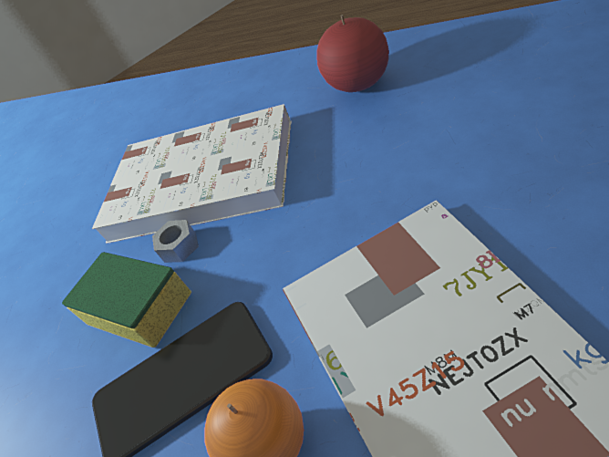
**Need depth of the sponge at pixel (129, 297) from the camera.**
Approx. 43.1 centimetres.

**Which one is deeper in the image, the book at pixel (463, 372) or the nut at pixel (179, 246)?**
The nut.

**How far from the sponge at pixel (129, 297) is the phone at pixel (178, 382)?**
Approx. 8.9 centimetres.

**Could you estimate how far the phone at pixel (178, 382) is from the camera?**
Approx. 39.4 centimetres.

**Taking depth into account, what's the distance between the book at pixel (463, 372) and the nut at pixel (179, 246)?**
Approx. 29.0 centimetres.

